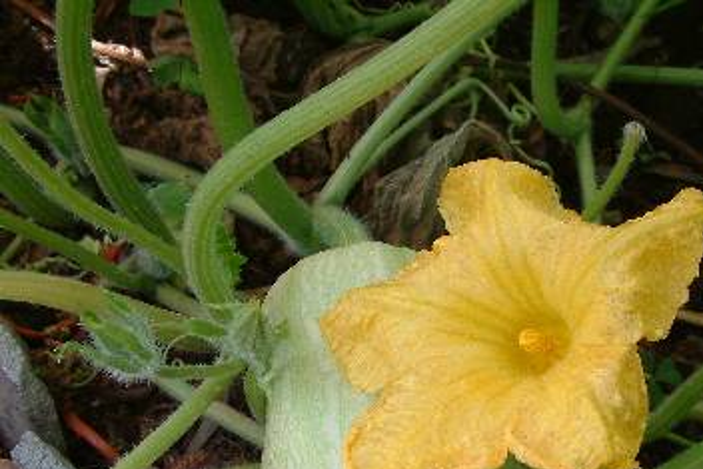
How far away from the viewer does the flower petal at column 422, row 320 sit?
approx. 76 cm

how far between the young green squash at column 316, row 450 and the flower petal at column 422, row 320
approx. 9 cm

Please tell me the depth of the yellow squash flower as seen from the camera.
approx. 78 cm

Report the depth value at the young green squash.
approx. 82 cm

